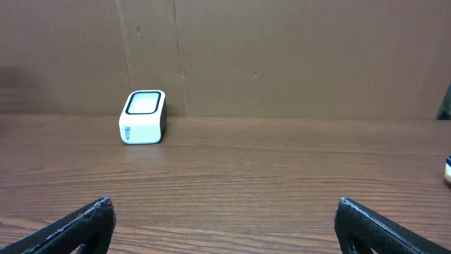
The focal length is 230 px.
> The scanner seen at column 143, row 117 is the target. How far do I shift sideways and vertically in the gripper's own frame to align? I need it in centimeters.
left 17.6 cm, then down 11.7 cm
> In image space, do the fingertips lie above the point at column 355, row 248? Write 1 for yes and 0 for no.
1
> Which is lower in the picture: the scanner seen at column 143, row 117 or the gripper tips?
the gripper tips
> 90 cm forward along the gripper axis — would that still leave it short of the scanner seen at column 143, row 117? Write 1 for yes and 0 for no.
0
